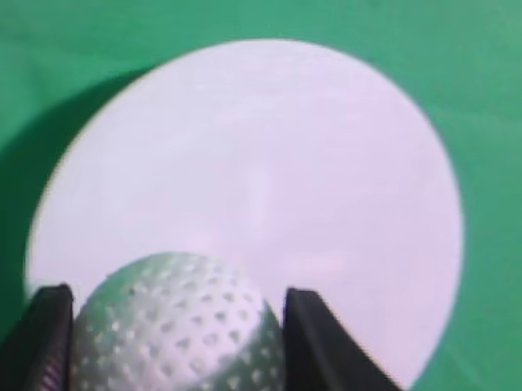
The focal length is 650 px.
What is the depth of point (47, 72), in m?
0.18
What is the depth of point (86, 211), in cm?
16.4
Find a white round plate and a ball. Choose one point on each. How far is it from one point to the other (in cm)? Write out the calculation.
White round plate: at (273, 158), depth ≈ 17.1 cm
Ball: at (178, 372), depth ≈ 10.0 cm
Offset in the image plane ≈ 4.2 cm
Depth offset = 17.1 - 10.0 = 7.1 cm
Total distance = √(offset in the image plane² + depth offset²) = √(4.2² + 7.1²) = 8.2 cm
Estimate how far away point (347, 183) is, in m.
0.17
